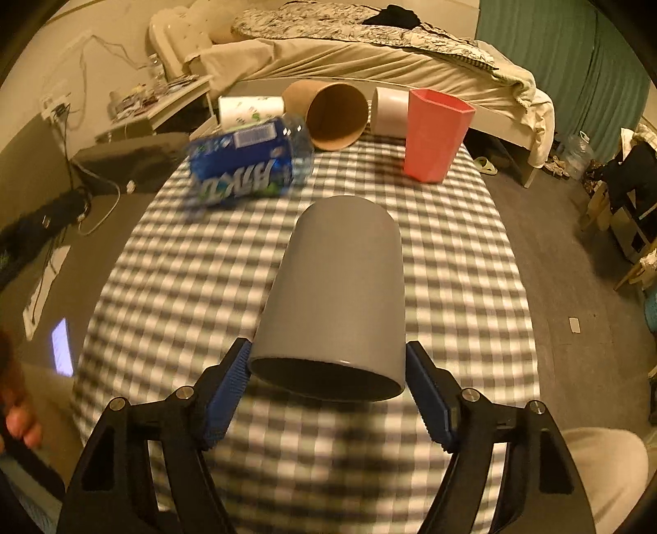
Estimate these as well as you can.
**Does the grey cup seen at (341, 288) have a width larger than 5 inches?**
No.

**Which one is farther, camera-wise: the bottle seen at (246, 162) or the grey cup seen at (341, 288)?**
The bottle.

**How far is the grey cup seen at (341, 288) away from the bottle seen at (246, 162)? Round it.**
6 inches.

